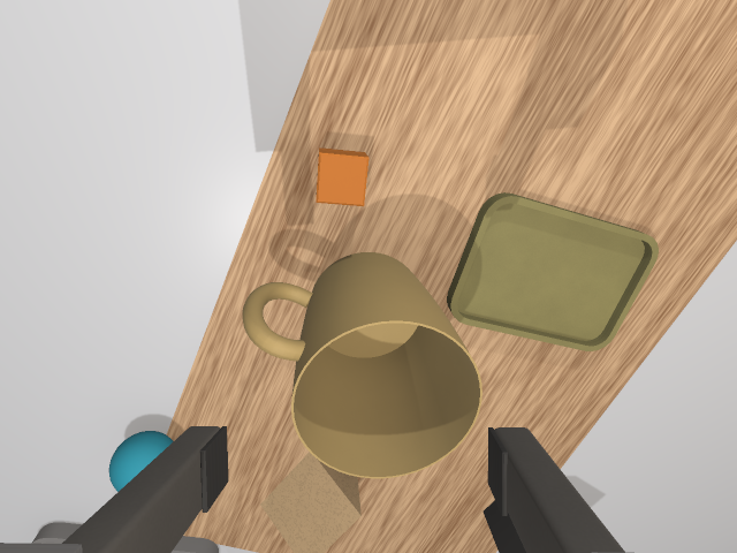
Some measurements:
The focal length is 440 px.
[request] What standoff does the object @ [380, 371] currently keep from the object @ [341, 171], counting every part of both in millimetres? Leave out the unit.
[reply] 33
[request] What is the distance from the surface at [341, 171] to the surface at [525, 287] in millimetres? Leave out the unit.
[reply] 152
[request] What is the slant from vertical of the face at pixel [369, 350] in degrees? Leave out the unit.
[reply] 89
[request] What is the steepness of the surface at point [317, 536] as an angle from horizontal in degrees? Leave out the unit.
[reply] 38
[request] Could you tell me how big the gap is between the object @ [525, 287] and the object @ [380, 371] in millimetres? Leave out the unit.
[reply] 16
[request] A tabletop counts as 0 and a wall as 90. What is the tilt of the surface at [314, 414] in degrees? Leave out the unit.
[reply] 88
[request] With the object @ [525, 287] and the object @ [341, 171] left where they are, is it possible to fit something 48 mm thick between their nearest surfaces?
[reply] Yes
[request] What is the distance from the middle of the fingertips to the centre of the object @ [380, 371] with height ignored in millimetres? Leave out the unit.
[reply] 31
